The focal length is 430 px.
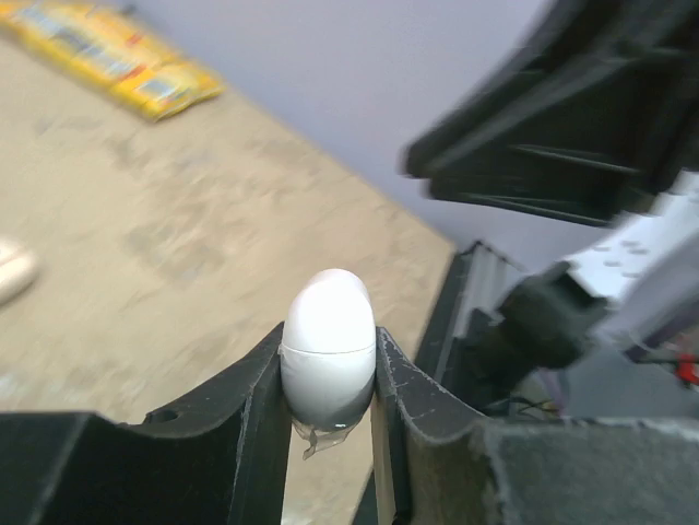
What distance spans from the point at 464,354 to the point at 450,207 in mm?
306

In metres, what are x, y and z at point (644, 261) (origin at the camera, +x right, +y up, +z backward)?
(0.271, 0.004, -0.395)

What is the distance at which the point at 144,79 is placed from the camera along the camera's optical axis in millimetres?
544

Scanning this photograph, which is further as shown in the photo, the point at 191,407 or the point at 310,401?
the point at 310,401

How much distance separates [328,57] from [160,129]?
0.293 meters

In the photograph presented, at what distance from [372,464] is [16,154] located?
42.4cm

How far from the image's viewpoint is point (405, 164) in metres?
0.185

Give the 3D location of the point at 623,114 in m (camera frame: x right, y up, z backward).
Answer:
(0.099, 0.056, -0.156)

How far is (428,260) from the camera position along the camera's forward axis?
616 millimetres

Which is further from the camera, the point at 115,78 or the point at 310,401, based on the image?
the point at 115,78

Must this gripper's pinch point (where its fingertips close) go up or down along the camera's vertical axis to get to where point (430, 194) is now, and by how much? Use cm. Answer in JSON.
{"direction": "up", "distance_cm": 5.2}

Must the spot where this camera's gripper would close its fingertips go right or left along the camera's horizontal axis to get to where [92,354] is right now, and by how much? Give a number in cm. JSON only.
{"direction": "left", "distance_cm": 17.9}

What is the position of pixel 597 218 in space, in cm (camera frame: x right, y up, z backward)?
(9.8, 1.9, -17.1)

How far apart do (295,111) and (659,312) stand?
0.673 metres

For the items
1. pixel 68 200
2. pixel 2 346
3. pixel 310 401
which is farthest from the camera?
pixel 68 200

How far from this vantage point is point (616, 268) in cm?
39.5

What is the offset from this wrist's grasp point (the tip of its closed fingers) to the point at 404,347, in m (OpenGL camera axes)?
(0.061, -0.064, -0.315)

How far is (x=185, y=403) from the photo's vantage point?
0.265 feet

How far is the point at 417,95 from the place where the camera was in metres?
0.648

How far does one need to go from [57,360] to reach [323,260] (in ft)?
0.916

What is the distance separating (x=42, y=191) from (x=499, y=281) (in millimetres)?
586

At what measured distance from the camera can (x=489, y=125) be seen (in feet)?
0.524

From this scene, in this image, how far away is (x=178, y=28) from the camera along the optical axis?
0.736m

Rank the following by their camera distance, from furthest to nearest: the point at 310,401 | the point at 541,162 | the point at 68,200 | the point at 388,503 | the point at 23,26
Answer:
the point at 23,26 > the point at 68,200 > the point at 541,162 > the point at 310,401 > the point at 388,503

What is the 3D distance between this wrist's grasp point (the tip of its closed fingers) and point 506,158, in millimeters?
93

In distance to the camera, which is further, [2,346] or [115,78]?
[115,78]

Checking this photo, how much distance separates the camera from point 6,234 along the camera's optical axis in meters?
0.331
